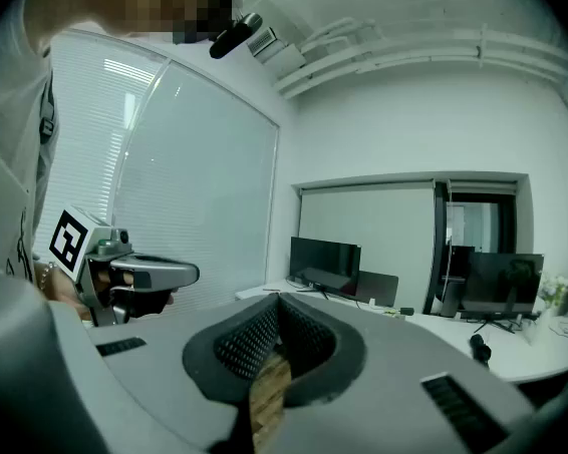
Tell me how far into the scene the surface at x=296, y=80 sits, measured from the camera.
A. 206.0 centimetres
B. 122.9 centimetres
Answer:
B
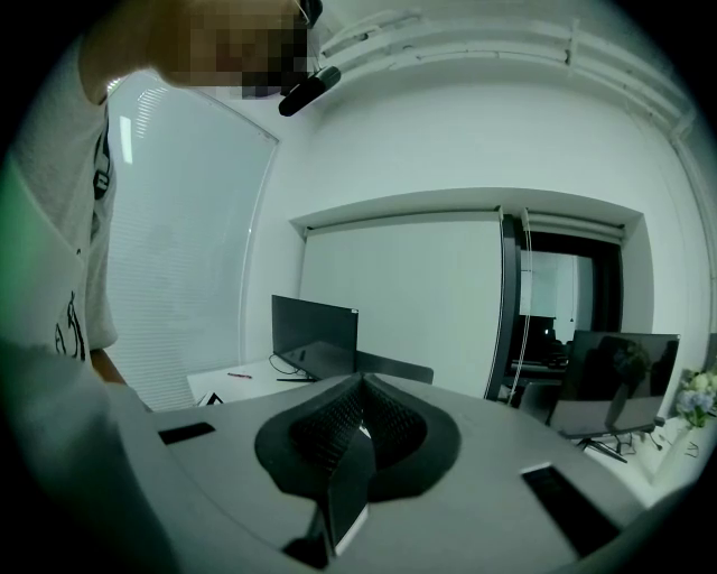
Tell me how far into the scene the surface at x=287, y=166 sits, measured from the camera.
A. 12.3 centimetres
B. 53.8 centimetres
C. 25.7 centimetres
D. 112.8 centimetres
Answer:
D
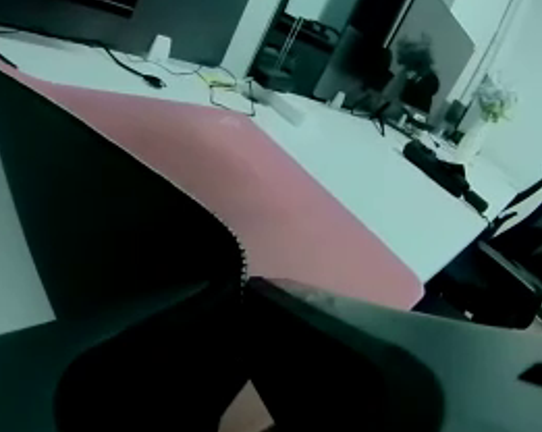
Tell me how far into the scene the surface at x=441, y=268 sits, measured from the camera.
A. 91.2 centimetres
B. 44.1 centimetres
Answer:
B
